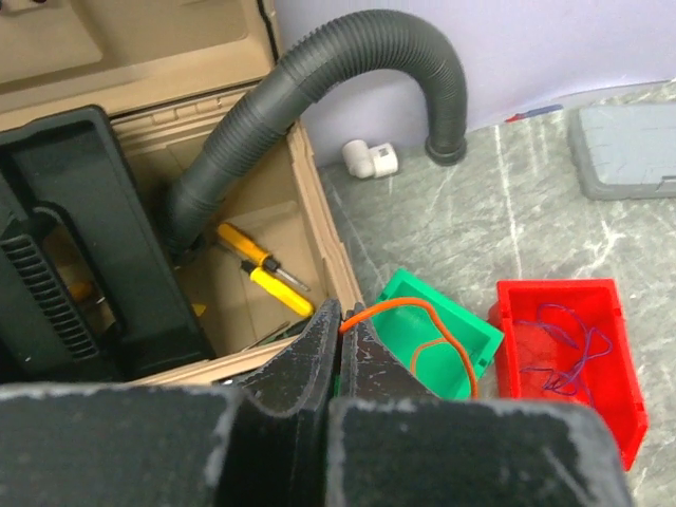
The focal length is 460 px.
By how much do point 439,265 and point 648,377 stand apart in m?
0.257

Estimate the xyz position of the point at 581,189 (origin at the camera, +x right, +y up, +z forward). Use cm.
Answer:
(31.1, 8.2, 56.3)

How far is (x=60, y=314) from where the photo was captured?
0.402m

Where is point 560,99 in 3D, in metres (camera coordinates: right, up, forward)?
(0.309, 0.213, 0.613)

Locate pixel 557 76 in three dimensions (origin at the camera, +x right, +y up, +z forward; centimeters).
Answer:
(28.3, 22.8, 56.9)

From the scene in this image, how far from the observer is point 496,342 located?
41.8cm

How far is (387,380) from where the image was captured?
3.25 inches

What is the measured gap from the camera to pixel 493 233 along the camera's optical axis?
0.546 m

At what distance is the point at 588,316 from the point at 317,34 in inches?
15.27

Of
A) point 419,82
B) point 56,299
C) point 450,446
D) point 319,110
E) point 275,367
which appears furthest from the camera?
point 319,110

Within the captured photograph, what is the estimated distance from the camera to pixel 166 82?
0.404 metres

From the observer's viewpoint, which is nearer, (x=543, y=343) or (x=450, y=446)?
(x=450, y=446)

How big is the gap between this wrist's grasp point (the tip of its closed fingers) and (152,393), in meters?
0.116

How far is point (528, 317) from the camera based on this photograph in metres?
0.496

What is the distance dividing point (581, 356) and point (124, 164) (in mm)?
480

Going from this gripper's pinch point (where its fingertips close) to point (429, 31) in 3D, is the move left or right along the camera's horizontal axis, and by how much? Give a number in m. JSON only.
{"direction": "right", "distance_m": 0.075}

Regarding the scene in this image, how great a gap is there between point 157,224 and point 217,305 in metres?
0.122

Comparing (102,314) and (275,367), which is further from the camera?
(102,314)

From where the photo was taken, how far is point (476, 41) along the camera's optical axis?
1.573 ft

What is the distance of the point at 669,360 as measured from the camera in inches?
18.84

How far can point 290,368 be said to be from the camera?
90mm

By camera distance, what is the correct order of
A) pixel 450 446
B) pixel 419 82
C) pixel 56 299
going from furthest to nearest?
pixel 419 82, pixel 56 299, pixel 450 446

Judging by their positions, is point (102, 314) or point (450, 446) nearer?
point (450, 446)

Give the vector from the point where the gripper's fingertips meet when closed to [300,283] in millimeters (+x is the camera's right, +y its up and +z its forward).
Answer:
(-45, -16, 375)

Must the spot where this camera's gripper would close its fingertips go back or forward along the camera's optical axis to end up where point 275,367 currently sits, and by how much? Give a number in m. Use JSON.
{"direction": "back", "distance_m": 0.059}

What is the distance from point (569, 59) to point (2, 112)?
59.3 cm

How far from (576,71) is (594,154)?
12.0 cm
